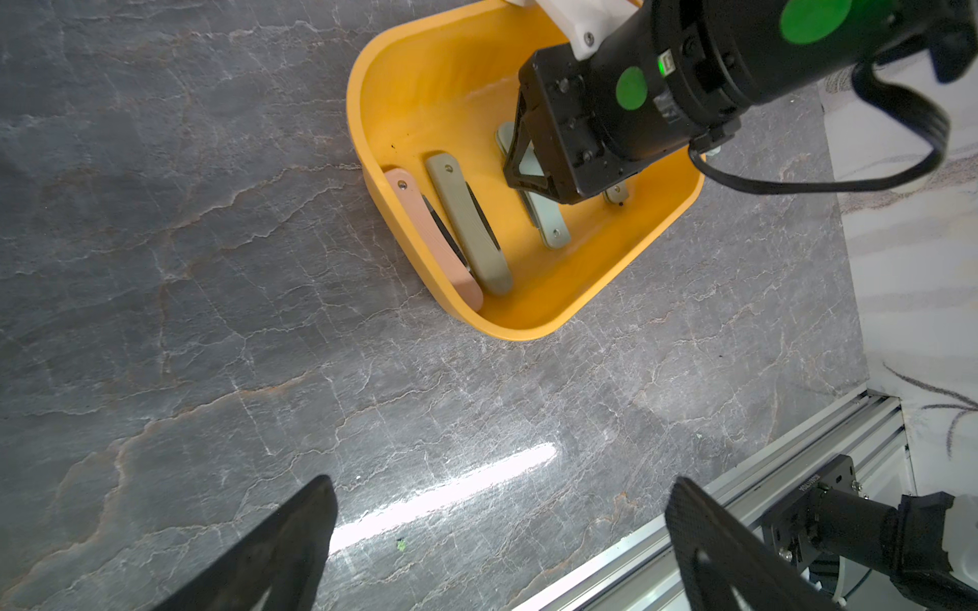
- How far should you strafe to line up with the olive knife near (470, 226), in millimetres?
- 17 mm left.
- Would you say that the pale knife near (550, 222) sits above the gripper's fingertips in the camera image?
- Yep.
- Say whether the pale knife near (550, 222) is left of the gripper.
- Nope.
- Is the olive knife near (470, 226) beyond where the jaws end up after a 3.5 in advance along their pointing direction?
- Yep.
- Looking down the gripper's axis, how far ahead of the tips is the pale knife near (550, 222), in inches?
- 8.1 in.
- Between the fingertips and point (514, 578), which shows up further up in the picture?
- The fingertips.
